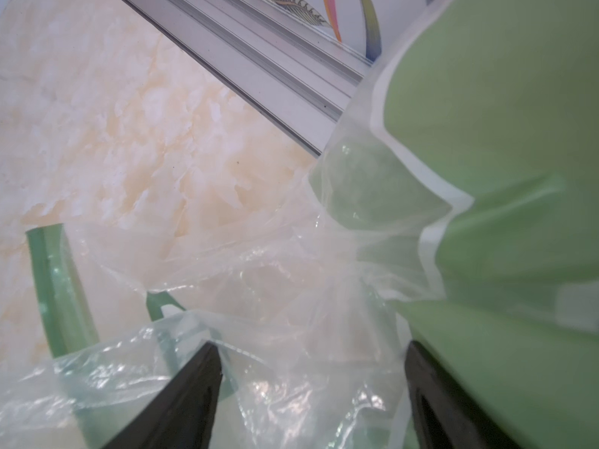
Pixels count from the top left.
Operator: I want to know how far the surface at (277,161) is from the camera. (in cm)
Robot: 15.8 cm
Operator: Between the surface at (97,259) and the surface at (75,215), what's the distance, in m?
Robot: 0.042 m
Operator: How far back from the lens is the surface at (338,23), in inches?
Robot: 7.3 in
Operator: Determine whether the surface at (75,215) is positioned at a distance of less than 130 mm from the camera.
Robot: no
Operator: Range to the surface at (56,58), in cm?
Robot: 24.1 cm
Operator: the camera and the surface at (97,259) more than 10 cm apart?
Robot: yes
